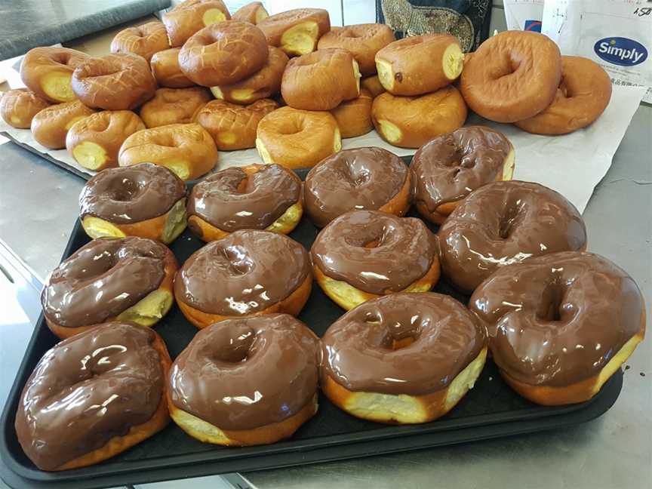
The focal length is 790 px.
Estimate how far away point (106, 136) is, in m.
0.752
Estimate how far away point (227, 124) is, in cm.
76.6
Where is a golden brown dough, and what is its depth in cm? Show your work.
Pixel: (172, 149)
Edges: (121, 146), (216, 152)
Apparent size = sqrt((216 - 121)^2 + (152 - 146)^2) = 95 px
Actual size: about 8.9 cm
Distance = focal length * actual size / apparent size = 790 * 8.9 / 95 = 74.0 cm
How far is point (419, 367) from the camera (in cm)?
46.8
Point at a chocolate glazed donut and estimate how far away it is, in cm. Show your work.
Pixel: (560, 324)
Edges: (487, 330), (644, 316)
Apparent size = sqrt((644 - 487)^2 + (330 - 316)^2) = 158 px
Actual size: about 9.6 cm
Distance = focal length * actual size / apparent size = 790 * 9.6 / 158 = 48.0 cm
